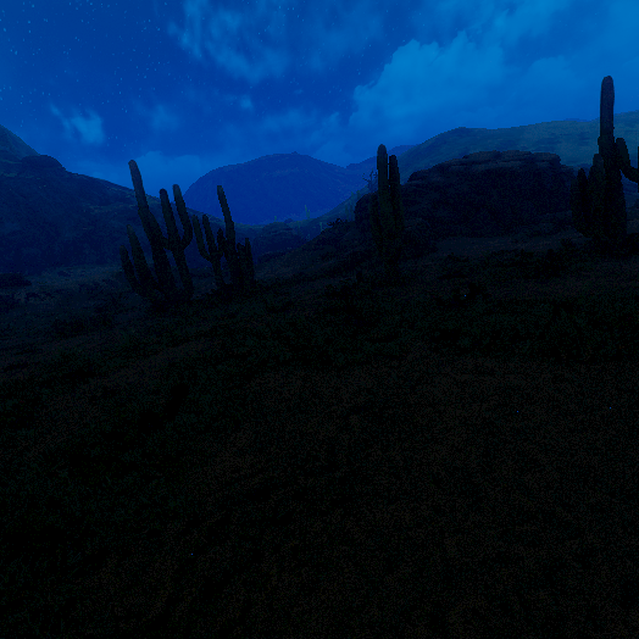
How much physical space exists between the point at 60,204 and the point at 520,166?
4617cm

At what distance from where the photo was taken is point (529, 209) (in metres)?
19.5

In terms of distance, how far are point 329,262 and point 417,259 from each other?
3.99 meters

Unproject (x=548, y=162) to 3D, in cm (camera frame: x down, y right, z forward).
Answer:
(-880, 1279, 2256)

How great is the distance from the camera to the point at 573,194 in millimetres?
9537

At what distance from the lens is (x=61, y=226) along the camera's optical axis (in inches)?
1598

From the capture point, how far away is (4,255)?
35.0 m

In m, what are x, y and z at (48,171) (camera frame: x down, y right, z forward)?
(-19.34, -35.42, 49.84)

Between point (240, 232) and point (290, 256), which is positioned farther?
point (240, 232)

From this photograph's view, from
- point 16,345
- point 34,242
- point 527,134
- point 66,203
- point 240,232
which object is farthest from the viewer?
point 527,134

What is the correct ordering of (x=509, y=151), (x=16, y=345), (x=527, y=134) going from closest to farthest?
(x=16, y=345) → (x=509, y=151) → (x=527, y=134)

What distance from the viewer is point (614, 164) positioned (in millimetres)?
9391

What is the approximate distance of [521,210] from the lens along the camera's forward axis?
19.6 meters

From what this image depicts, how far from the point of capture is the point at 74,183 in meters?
49.3

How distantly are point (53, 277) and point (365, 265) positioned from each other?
31.3 meters

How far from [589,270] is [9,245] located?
1780 inches

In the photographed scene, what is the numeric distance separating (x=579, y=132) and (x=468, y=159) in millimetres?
61770

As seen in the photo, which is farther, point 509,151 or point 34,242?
point 34,242

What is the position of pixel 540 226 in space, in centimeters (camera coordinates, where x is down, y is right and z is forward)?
(-410, 968, 1758)

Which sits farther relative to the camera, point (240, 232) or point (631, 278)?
point (240, 232)

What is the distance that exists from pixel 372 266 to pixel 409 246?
198 cm

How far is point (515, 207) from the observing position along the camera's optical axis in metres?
19.8

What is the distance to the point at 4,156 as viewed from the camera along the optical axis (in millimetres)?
52358
